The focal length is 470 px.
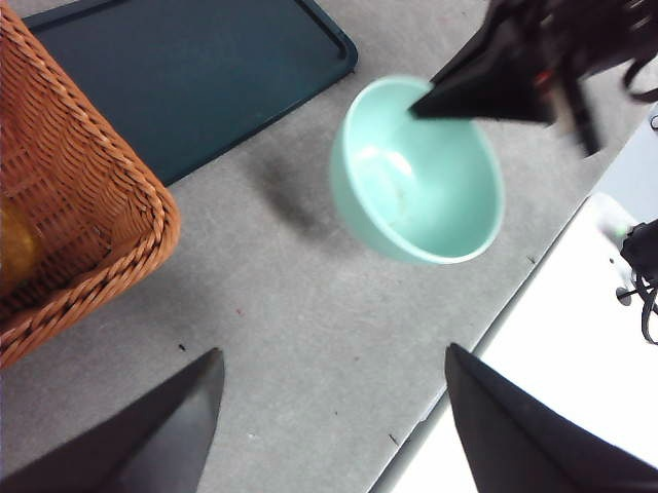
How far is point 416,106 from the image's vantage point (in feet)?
1.054

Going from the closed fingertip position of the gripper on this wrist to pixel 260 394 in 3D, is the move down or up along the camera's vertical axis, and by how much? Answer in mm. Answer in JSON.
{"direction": "down", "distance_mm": 68}

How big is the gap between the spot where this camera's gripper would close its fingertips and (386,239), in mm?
150

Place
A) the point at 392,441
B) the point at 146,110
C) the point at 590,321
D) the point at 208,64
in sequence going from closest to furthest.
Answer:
the point at 392,441
the point at 146,110
the point at 208,64
the point at 590,321

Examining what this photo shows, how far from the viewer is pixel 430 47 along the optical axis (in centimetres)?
50.6

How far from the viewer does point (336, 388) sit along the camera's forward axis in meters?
0.328

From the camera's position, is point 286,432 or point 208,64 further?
point 208,64

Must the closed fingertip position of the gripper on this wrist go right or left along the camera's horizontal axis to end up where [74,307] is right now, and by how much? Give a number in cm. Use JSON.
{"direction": "left", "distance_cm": 13.1}

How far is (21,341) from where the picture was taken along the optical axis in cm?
21.9

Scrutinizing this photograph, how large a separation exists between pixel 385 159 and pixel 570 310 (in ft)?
0.759

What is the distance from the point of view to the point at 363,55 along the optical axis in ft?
1.525

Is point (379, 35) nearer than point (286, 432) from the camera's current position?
No

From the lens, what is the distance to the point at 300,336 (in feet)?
1.094

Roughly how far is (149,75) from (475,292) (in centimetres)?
31.9

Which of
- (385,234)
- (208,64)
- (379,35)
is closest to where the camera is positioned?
(385,234)

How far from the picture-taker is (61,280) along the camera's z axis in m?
0.283

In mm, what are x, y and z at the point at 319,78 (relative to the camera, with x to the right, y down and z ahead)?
(-16, -154, 426)

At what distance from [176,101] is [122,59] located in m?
0.051

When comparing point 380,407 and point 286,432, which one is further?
point 380,407

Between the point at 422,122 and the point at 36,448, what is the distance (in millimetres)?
312

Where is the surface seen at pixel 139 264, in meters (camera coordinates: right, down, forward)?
(-0.106, 0.009, 0.252)

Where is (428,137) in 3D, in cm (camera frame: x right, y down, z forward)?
(6.7, -8.1, 34.1)

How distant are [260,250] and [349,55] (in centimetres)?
22.3

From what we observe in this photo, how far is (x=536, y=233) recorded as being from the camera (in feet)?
1.495

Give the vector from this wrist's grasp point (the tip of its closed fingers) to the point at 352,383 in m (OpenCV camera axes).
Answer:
(0.010, 0.068, 0.210)

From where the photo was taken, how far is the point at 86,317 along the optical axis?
28.9 cm

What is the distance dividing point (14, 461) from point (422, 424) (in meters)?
0.254
